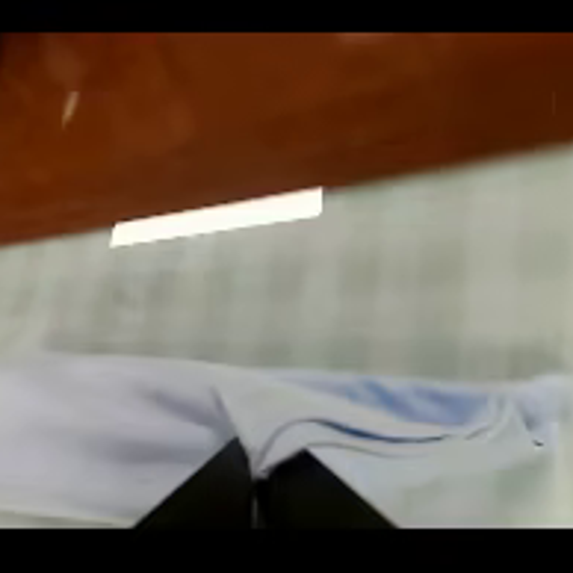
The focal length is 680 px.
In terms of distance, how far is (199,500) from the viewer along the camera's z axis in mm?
140

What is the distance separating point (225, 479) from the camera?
6.02 inches

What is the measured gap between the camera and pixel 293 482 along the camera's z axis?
6.02 inches

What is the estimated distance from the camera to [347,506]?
0.458 ft
